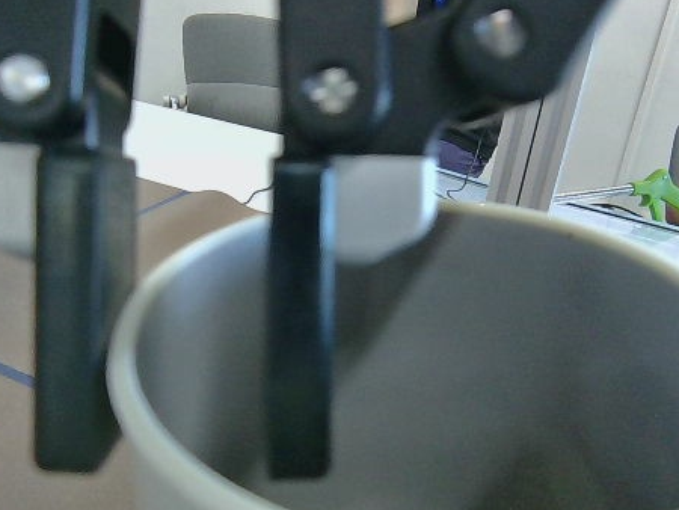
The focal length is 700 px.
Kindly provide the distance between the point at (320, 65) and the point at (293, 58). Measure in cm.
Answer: 0.3
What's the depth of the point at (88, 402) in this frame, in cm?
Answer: 9.7
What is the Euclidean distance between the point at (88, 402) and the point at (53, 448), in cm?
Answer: 0.8
